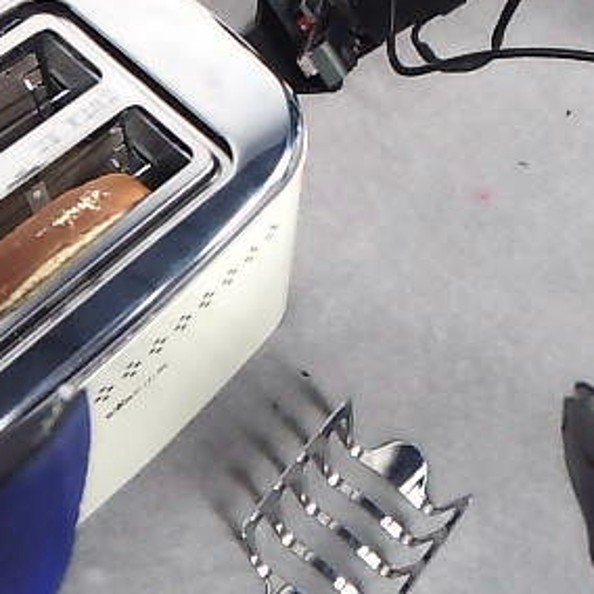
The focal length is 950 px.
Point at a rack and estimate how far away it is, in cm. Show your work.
Pixel: (344, 530)
Edge pixels: (267, 488), (411, 587)
Size in the image = √((411 - 267)² + (587 - 488)²) = 175 px
Physical size ≈ 8.7 cm
Distance = focal length · physical size / size in the image = 950 · 8.7 / 175 = 47.2 cm
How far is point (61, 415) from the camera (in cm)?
11.9
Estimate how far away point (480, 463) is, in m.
0.50
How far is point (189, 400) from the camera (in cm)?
45.7
